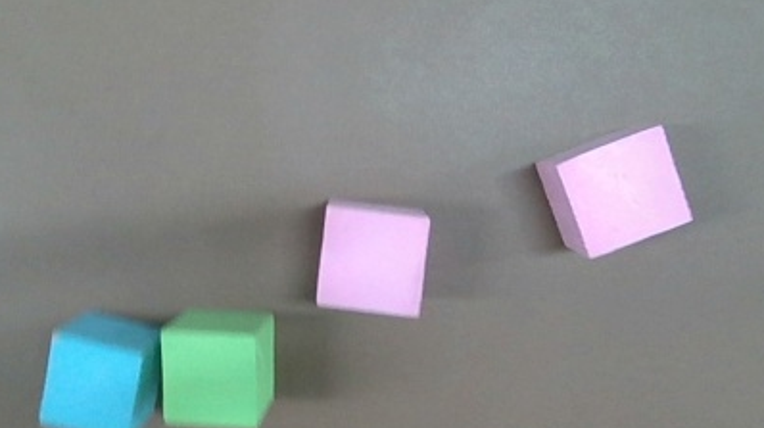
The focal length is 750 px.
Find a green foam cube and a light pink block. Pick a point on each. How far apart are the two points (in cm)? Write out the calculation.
Green foam cube: pixel (217, 352), depth ≈ 45.0 cm
Light pink block: pixel (613, 192), depth ≈ 42.5 cm
Difference in the image plane ≈ 24.9 cm
Depth difference = 45.0 − 42.5 = 2.5 cm
Straight-line distance = √(difference in the image plane² + depth difference²) = √(24.9² + 2.5²) = 25.0 cm
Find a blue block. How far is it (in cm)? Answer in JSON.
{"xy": [102, 380], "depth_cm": 46.1}
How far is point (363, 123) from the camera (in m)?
0.480
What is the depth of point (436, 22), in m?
0.465
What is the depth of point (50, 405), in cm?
46.6
